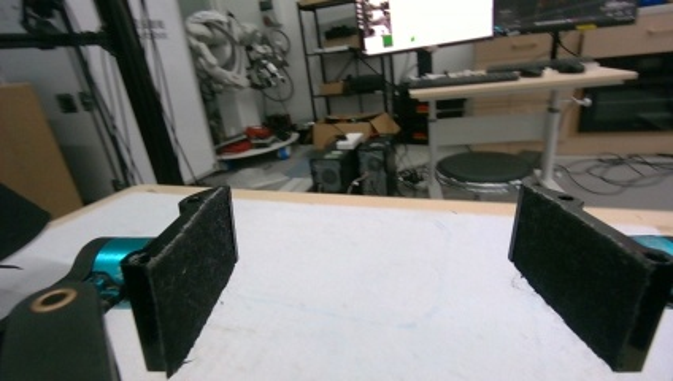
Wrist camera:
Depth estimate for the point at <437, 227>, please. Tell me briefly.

Looking through the camera, the point at <437, 227> is about 419mm away.

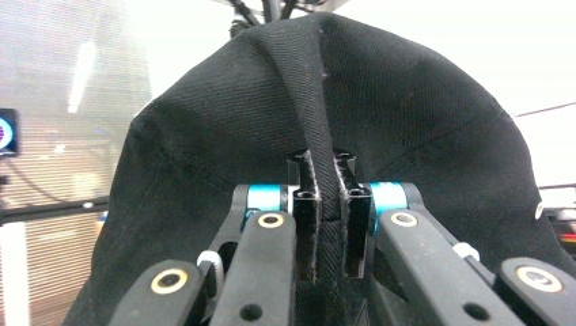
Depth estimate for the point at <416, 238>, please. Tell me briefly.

Looking through the camera, the point at <416, 238> is about 65mm away.

